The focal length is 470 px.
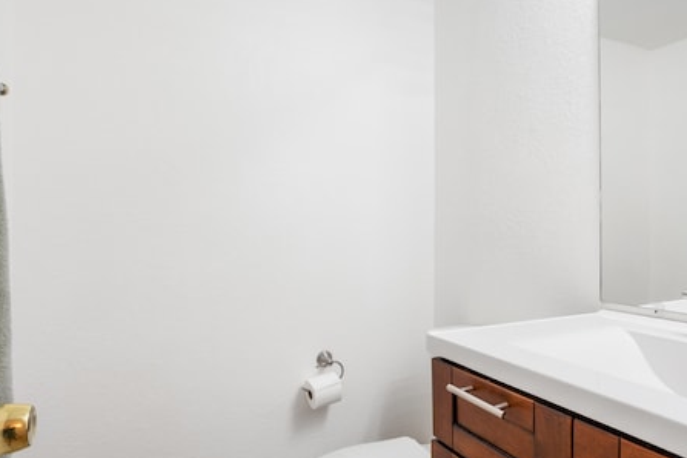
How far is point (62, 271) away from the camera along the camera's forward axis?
1.59 metres

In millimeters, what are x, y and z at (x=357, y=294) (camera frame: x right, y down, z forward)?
(65, 269, 1963)

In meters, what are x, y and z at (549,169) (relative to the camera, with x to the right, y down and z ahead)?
(0.68, -0.20, 1.49)

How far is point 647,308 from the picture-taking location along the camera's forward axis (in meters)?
1.24

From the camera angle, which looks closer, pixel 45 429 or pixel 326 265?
pixel 45 429

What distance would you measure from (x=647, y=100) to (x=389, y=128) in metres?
1.01

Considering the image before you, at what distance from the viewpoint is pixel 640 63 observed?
1.28m

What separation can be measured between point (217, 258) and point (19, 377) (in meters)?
0.65

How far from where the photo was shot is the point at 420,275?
82.0 inches

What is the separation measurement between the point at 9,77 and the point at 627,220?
1.90 m

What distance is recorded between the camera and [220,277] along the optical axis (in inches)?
69.8

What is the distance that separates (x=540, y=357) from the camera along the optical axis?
2.96ft

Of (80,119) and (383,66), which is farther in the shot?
(383,66)

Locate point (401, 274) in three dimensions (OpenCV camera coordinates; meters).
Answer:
(0.26, 0.20, 2.04)

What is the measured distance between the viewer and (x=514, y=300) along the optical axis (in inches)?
63.9

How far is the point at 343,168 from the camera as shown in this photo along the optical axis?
193 cm

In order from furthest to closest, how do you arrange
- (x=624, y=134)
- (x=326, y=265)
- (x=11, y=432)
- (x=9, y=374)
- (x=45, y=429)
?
1. (x=326, y=265)
2. (x=45, y=429)
3. (x=624, y=134)
4. (x=9, y=374)
5. (x=11, y=432)

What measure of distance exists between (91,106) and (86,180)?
0.24 meters

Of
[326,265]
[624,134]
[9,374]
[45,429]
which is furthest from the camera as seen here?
[326,265]

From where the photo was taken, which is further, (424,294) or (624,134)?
(424,294)

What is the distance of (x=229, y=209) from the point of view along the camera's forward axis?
178 cm

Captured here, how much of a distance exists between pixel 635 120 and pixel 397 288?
1.12 metres

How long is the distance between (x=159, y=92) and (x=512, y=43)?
1.24m
